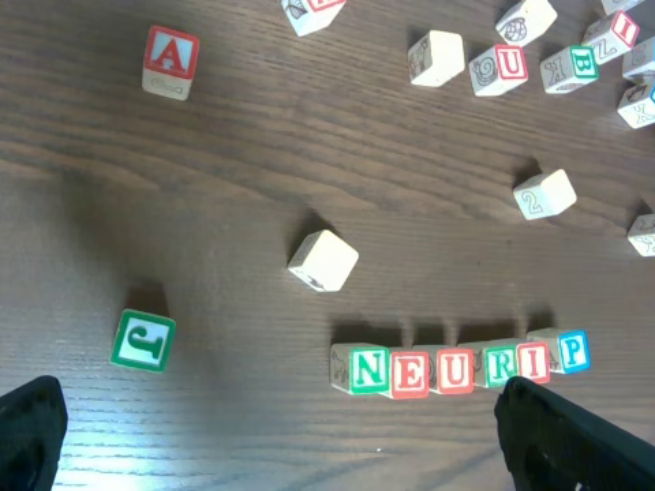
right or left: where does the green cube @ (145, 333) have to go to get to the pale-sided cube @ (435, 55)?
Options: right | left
right
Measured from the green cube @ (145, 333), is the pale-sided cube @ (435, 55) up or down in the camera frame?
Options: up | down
up
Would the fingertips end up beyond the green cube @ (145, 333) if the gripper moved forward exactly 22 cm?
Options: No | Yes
Yes
